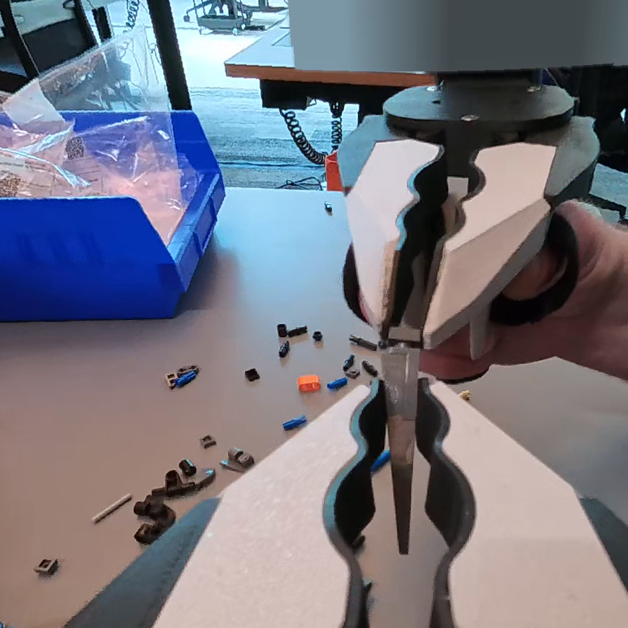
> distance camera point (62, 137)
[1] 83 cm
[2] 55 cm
2
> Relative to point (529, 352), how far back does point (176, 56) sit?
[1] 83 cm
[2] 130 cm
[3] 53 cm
2
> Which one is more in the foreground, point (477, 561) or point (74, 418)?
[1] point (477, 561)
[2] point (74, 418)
1
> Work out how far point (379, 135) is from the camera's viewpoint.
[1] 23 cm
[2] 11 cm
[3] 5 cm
1
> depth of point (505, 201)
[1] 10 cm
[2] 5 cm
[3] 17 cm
3
